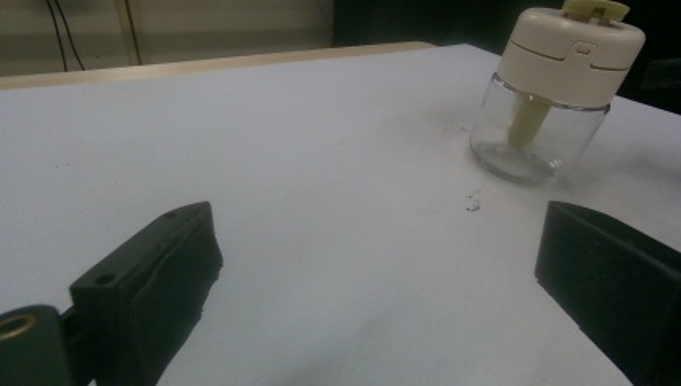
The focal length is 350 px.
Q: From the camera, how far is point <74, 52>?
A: 1.157 meters
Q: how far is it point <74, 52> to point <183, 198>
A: 1.323 meters
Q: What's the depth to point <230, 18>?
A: 1.453 meters
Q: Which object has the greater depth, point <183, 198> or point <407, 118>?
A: point <407, 118>
